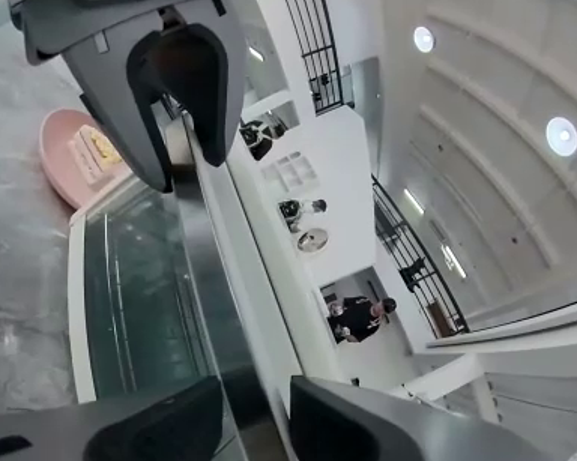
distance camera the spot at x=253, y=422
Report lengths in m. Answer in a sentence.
The camera is separated from the spot at x=253, y=422 by 0.079 m.

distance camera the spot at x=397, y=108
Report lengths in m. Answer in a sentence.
The camera is separated from the spot at x=397, y=108 by 5.437 m.

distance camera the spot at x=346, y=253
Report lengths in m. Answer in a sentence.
The camera is separated from the spot at x=346, y=253 by 3.748 m.

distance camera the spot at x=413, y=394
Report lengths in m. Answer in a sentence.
The camera is separated from the spot at x=413, y=394 by 1.833 m.

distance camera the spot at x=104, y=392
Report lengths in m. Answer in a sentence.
The camera is separated from the spot at x=104, y=392 by 0.130 m.

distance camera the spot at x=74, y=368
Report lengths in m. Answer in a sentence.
The camera is separated from the spot at x=74, y=368 by 0.144 m.

